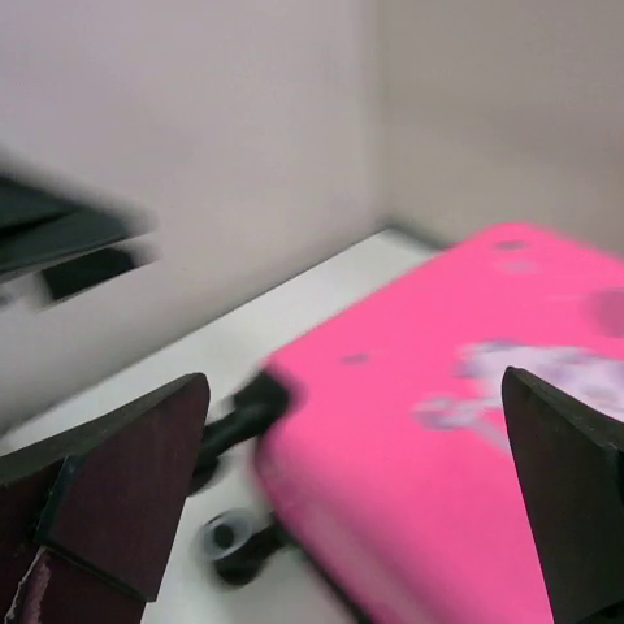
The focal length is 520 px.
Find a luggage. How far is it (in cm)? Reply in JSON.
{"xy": [385, 471], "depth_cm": 33.9}
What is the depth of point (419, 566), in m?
0.292
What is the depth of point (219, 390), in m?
0.720
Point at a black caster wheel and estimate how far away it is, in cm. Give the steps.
Position in the image: (237, 549)
Edge pixels: (215, 518), (263, 566)
Size in the image = sqrt((263 - 215)**2 + (566 - 518)**2) = 68 px
Actual size ~ 6.7 cm
Depth = focal length * actual size / size in the image = 520 * 6.7 / 68 = 51.2 cm
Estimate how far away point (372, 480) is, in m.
0.333
